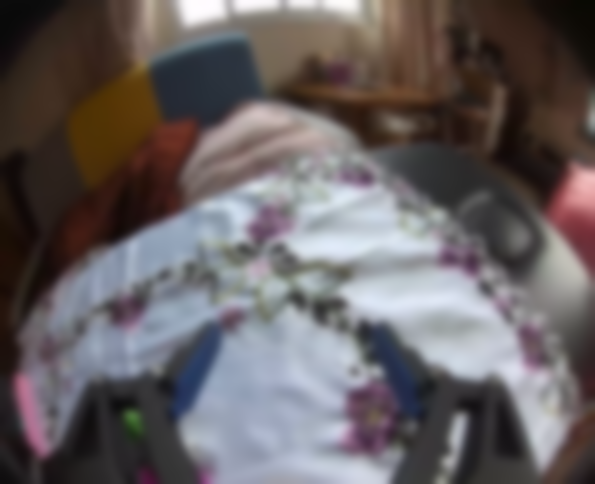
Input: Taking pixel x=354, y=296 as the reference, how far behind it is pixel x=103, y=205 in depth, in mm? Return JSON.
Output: {"estimate_mm": 236}
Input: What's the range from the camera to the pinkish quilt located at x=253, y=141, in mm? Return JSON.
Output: {"estimate_mm": 420}
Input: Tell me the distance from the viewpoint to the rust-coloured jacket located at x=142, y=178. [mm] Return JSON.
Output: {"estimate_mm": 432}
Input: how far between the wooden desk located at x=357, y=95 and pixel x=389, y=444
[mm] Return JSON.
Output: {"estimate_mm": 889}
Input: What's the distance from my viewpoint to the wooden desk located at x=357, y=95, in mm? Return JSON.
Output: {"estimate_mm": 626}
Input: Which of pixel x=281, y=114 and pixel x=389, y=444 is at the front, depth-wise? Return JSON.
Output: {"estimate": "pixel x=389, y=444"}
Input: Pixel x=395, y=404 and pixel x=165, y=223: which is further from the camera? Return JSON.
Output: {"estimate": "pixel x=165, y=223"}
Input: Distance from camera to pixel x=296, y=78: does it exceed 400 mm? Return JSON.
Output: {"estimate": true}
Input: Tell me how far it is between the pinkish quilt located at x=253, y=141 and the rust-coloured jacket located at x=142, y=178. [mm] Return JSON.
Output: {"estimate_mm": 286}
